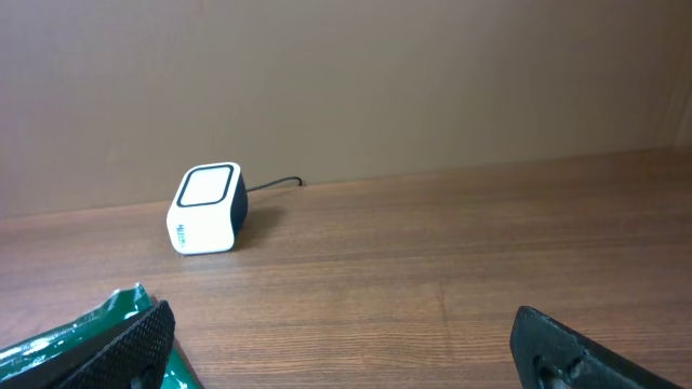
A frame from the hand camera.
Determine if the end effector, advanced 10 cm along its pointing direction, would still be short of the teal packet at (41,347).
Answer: yes
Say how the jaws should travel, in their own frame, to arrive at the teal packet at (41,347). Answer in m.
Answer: 0.290 m to the left, 0.202 m down and 0.168 m forward
